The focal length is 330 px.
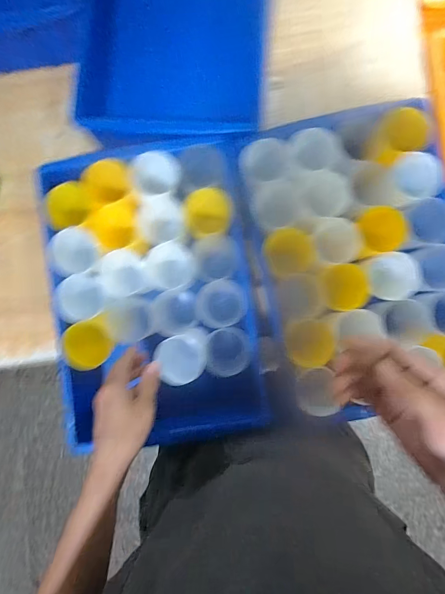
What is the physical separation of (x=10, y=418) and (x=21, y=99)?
124.8 cm

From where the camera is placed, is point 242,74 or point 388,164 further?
point 242,74

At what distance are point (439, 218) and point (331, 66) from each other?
35.0 cm

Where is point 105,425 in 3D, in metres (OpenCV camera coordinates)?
(-0.123, 0.135, 0.341)

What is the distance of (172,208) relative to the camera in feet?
1.59

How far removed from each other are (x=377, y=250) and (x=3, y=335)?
2.005 ft

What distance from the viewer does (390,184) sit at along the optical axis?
444mm

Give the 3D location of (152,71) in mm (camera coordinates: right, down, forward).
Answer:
(-121, -393, 568)

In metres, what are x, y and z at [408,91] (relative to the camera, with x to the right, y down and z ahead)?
(0.316, -0.348, 0.553)

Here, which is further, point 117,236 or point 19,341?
point 19,341

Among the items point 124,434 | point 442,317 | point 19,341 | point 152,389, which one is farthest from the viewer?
point 19,341

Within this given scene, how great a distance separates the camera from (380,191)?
0.44 metres

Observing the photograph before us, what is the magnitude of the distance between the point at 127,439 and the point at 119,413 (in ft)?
0.09

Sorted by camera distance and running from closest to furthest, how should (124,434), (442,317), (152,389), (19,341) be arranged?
(124,434)
(152,389)
(442,317)
(19,341)

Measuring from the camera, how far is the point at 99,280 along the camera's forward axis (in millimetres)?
456

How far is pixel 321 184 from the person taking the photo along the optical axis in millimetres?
445

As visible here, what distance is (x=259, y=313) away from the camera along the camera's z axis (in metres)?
0.45

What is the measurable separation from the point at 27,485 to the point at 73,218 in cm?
129.4

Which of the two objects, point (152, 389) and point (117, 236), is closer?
point (152, 389)

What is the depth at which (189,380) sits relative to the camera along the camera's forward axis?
436 mm

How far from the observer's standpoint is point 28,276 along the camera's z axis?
572 millimetres

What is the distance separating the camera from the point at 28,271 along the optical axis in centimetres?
57.2

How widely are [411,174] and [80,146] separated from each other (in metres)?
0.57
